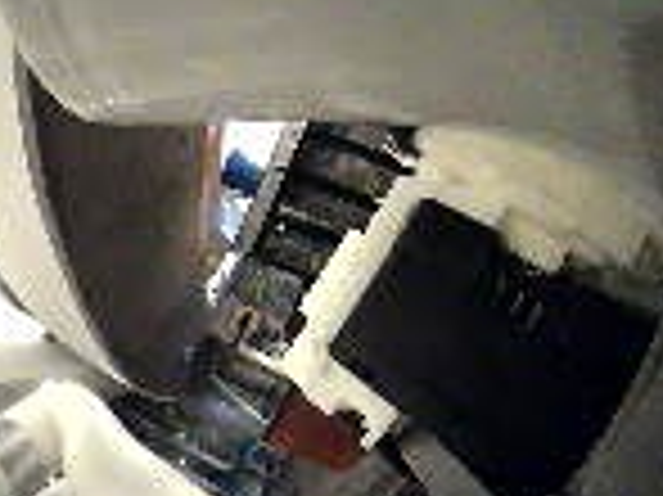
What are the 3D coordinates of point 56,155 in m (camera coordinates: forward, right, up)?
(1.312, -1.321, 0.483)

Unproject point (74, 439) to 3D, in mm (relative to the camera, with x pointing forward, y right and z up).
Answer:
(223, -222, -175)

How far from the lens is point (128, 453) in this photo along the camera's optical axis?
23.8 centimetres

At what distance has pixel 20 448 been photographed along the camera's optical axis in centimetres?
19.9

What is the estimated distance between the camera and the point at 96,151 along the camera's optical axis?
156.8 cm

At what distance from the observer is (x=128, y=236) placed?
2166 millimetres

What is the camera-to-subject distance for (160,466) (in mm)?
250

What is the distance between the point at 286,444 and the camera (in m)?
2.574

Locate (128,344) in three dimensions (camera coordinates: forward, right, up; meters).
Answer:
(2.752, -1.859, -0.915)

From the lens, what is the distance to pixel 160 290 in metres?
2.957

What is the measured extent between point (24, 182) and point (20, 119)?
376mm

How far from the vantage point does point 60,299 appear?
197.7 cm

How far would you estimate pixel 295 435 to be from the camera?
101.02 inches
